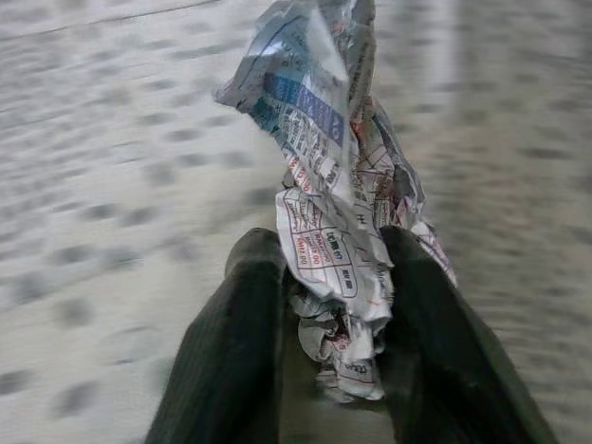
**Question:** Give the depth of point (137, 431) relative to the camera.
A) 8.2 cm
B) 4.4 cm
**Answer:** A

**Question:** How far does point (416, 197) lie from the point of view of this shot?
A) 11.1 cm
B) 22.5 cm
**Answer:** A

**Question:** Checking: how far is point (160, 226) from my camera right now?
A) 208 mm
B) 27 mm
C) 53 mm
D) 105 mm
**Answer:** D

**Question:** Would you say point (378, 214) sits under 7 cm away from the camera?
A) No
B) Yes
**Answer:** A

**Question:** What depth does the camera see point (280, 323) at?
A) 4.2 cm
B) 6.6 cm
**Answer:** B

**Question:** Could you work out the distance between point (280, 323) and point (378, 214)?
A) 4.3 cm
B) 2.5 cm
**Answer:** A

